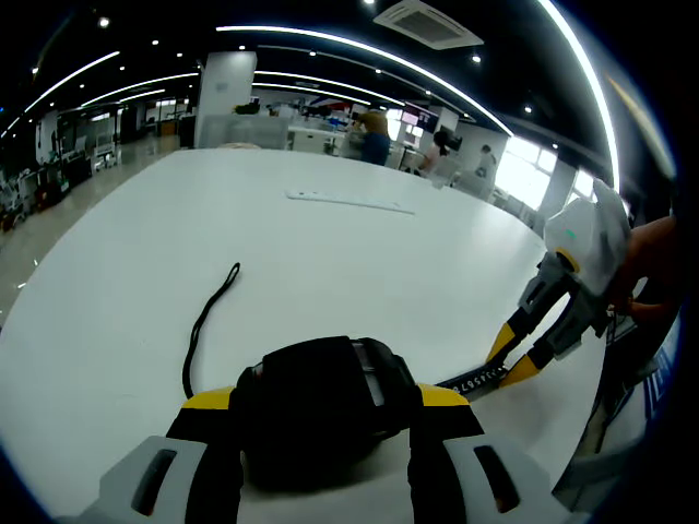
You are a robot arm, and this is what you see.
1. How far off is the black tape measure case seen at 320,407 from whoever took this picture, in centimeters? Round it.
Approx. 7 centimeters.
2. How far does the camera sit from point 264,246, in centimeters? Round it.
Approx. 28 centimeters.
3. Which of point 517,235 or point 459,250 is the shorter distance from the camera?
Point 459,250.
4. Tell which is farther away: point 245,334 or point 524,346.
Point 524,346.
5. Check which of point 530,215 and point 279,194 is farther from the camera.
Point 530,215.
